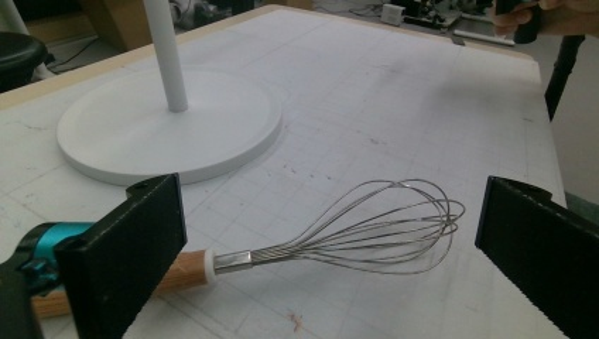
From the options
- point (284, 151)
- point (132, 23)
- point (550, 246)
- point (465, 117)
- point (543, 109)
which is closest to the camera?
point (550, 246)

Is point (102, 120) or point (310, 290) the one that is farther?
point (102, 120)

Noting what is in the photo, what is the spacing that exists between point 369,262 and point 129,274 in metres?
0.160

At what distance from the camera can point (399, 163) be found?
0.922 feet

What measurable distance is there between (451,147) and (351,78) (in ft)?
0.573

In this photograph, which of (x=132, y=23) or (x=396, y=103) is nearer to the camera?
(x=396, y=103)

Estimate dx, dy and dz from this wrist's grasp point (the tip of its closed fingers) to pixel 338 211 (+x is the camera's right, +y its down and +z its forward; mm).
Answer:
(20, 24, 118)

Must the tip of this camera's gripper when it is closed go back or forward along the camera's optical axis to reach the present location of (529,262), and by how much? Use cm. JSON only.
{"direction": "back", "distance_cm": 4.2}

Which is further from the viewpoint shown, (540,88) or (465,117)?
(540,88)

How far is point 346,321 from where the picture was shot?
0.170 m

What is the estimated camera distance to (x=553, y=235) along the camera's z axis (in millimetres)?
66

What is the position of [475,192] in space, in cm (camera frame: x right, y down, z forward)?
(14.7, 1.9, 25.6)

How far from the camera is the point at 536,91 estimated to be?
0.424 metres

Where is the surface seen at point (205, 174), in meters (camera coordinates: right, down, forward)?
(-0.076, 0.004, 0.247)

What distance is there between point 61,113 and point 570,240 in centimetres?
39.7

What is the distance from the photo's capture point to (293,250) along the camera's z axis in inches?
7.29

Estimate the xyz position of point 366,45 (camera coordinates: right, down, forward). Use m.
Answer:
(0.116, -0.214, 0.529)

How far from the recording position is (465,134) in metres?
0.324

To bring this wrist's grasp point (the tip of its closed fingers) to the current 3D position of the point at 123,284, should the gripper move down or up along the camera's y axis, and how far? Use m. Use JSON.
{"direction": "down", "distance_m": 0.017}

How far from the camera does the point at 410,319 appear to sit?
0.564ft

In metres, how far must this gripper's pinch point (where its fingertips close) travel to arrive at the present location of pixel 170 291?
0.109

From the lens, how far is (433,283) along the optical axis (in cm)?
19.0

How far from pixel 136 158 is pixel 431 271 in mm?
236

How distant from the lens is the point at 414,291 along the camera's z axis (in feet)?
0.607

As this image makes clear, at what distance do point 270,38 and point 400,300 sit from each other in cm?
47.6

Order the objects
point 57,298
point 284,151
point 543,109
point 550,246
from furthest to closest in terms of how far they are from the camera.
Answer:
point 543,109, point 284,151, point 57,298, point 550,246

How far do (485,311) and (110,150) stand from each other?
0.969ft
